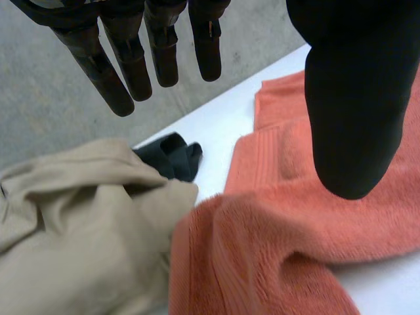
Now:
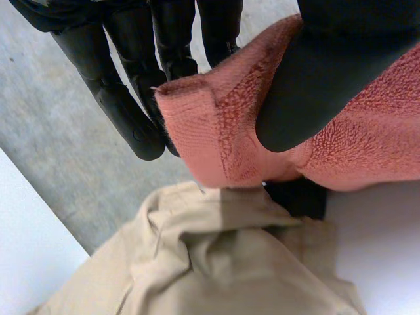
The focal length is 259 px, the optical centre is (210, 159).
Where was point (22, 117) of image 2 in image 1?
out of view
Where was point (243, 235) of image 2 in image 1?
[99, 190]
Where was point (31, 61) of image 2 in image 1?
out of view
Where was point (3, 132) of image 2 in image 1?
out of view
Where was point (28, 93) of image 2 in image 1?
out of view
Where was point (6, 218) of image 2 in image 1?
out of view
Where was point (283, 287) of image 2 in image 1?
[116, 232]
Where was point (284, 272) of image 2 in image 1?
[123, 220]
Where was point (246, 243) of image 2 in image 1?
[99, 199]
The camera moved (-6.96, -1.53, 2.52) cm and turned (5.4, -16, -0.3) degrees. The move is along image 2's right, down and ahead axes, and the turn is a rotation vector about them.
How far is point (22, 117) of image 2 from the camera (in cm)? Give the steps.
In image 1: out of view, so can't triangulate
Estimated depth ≈ 52.8 cm
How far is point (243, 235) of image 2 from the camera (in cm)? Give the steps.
In image 1: (99, 190)
Lens distortion: small
With the camera's turn undone = (99, 190) rotated by (-5.4, 16, 0.3) degrees = (176, 212)
Disparity in x = 176 − 243 = -67 px
Pixels from centre = 176 − 210 = -34 px
Depth = (focal length × move right − pixels from centre × move ahead) / disparity = (259 × (-6.96) − (-34) × 2.52) / (-67) = (-1802.64 − (-85.68)) / (-67) = -1716.96 / (-67) = 25.6 cm
